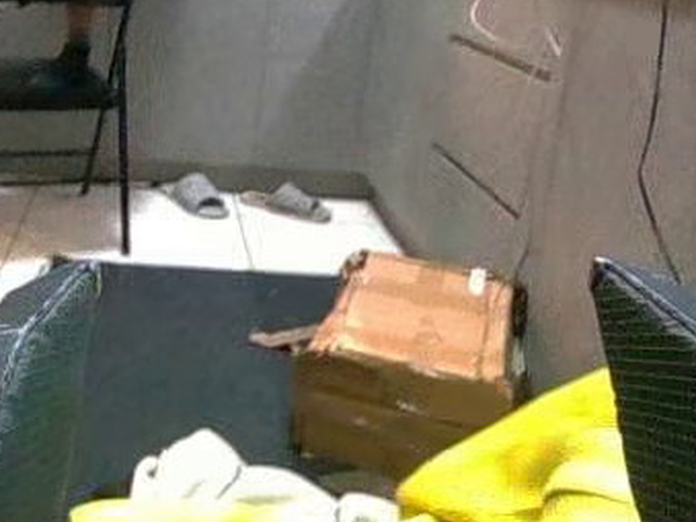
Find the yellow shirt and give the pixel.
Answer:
(543, 516)

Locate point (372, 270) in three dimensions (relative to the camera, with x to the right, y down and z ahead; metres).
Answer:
(0.037, 0.014, 1.410)

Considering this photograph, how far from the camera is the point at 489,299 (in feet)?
4.484

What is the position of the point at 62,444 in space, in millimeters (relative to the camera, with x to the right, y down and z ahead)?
(-32, 20, 92)

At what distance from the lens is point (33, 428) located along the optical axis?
0.270ft

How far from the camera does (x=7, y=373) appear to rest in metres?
0.080

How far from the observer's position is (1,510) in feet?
0.242

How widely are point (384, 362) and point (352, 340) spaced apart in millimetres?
64

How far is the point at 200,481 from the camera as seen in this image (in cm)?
39.8

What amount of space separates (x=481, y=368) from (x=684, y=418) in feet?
3.674

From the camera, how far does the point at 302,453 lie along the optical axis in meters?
1.255

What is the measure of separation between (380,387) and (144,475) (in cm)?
79.1

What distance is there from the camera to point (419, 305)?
4.374ft

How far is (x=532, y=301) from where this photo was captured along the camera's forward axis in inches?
55.45

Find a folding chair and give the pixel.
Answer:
(35, 66)
